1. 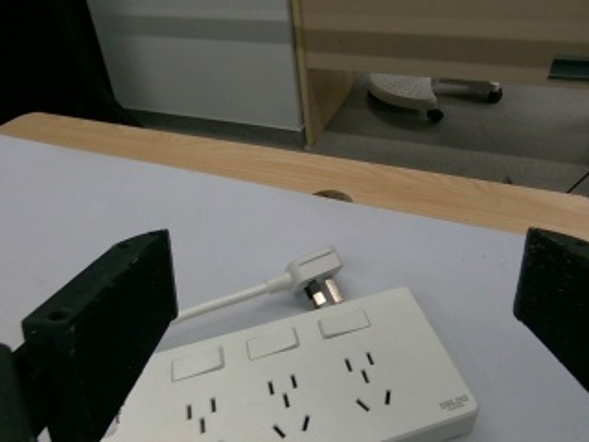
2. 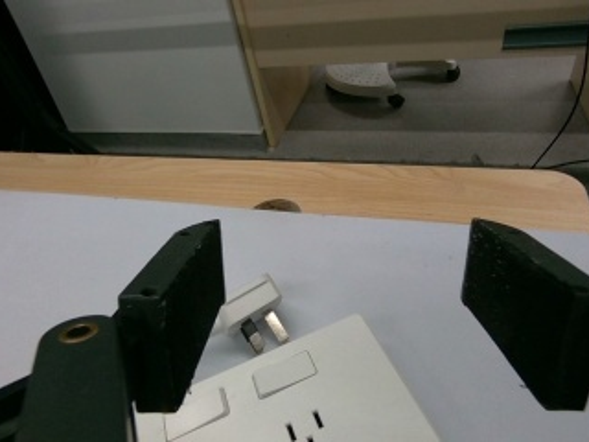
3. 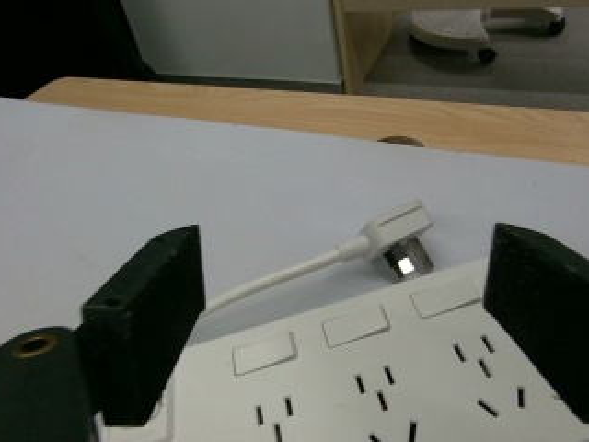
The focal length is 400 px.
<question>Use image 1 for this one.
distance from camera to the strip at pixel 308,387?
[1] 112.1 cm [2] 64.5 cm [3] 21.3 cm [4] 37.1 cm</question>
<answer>[3] 21.3 cm</answer>
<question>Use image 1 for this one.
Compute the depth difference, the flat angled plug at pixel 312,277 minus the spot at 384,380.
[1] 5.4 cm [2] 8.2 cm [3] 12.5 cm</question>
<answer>[1] 5.4 cm</answer>
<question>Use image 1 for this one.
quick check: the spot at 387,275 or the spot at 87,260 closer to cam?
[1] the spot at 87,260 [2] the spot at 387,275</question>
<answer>[2] the spot at 387,275</answer>
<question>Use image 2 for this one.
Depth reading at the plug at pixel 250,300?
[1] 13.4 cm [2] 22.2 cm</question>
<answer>[2] 22.2 cm</answer>
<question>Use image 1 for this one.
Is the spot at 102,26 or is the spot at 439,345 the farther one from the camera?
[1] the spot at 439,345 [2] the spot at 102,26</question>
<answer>[2] the spot at 102,26</answer>
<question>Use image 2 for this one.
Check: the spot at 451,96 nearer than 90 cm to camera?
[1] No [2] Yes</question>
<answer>[1] No</answer>
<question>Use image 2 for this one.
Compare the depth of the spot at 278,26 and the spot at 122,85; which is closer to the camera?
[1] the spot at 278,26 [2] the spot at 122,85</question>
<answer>[1] the spot at 278,26</answer>
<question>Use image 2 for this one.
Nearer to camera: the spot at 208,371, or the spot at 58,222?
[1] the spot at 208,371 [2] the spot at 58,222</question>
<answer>[1] the spot at 208,371</answer>
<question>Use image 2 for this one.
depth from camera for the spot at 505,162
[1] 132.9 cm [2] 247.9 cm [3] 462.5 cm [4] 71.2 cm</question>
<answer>[1] 132.9 cm</answer>
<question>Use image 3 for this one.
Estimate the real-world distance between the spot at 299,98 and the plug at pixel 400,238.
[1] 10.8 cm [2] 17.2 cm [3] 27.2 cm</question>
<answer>[3] 27.2 cm</answer>
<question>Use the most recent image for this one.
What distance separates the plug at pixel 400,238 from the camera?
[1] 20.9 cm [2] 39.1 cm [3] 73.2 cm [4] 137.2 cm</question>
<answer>[1] 20.9 cm</answer>
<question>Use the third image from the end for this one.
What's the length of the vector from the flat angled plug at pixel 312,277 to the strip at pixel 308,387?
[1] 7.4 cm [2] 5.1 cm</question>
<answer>[1] 7.4 cm</answer>
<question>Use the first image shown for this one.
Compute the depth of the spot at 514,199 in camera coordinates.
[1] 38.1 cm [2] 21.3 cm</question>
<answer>[1] 38.1 cm</answer>
